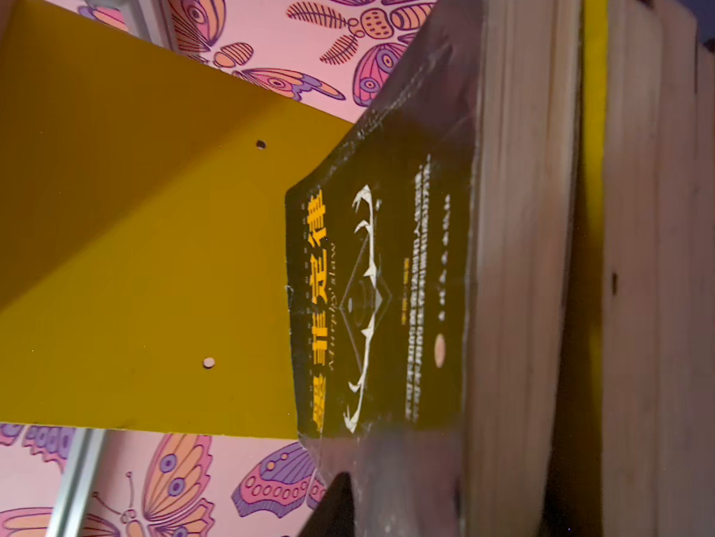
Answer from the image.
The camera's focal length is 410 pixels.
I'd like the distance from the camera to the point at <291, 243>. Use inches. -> Approx. 10.2 inches
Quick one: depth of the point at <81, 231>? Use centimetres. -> Approx. 24.3 centimetres
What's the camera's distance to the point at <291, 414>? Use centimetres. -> Approx. 26.2 centimetres
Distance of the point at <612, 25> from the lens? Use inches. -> Approx. 3.0 inches
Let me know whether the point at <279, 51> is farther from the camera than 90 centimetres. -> No
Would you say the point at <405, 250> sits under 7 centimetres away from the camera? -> No
